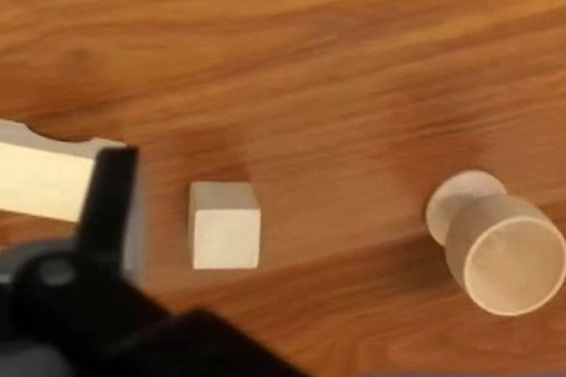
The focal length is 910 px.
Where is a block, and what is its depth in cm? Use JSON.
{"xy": [224, 208], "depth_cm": 39.0}
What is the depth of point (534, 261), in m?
0.385
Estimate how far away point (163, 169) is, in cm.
41.9
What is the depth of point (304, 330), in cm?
45.0
